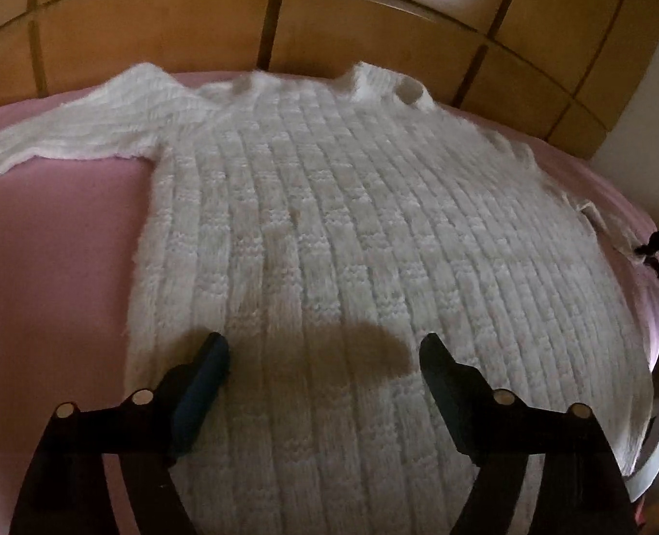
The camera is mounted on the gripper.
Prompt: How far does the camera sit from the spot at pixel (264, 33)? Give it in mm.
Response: 333 mm.

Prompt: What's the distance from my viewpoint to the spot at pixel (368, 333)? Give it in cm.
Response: 12.8 cm.

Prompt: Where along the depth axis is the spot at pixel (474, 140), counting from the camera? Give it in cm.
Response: 32.3 cm.

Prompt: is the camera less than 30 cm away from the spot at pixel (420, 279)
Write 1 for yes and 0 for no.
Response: 1

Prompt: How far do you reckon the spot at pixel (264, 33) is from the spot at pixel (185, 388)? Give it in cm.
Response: 46.6 cm.

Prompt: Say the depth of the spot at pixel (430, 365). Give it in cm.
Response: 9.9 cm.

